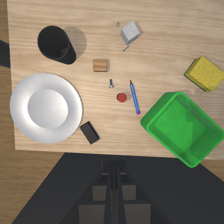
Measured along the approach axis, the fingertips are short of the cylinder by 0.283 m.
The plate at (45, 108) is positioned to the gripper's left.
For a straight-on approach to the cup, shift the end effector 0.169 m left and 0.214 m up.
